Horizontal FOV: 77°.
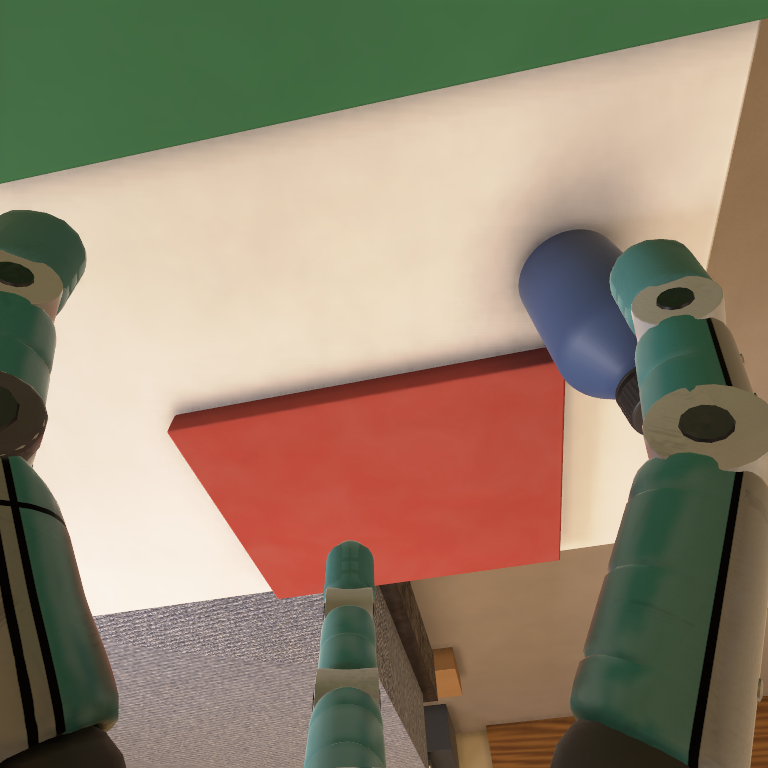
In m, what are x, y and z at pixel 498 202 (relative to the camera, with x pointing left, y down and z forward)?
(-0.059, -0.094, 0.250)

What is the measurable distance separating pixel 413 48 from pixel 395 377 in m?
0.176

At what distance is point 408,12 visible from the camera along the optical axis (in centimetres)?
19.0

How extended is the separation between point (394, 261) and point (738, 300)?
1175 mm

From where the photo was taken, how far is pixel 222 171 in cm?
23.7

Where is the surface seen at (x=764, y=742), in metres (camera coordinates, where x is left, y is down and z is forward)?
(-1.932, 1.821, 2.447)

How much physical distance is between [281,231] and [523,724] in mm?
3275

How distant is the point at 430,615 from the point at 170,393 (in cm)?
191.7

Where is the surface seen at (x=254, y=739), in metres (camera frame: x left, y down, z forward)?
(0.379, 1.041, 1.411)

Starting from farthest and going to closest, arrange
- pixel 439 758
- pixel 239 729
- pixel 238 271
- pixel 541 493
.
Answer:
pixel 439 758 → pixel 239 729 → pixel 541 493 → pixel 238 271

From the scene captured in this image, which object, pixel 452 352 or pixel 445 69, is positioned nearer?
pixel 445 69

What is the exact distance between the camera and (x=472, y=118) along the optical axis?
226 mm

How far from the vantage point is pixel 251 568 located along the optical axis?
0.448 m

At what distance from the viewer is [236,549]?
1.409 ft

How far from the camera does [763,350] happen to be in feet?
3.931

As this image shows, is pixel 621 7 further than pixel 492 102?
No

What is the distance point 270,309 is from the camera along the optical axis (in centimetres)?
28.5

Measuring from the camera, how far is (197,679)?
115.1 cm

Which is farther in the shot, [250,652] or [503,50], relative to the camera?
[250,652]

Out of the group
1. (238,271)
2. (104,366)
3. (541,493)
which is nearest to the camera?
(238,271)

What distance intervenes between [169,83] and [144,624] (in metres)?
1.074

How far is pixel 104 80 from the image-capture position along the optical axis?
0.201 metres

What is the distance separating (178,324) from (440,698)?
9.144 ft
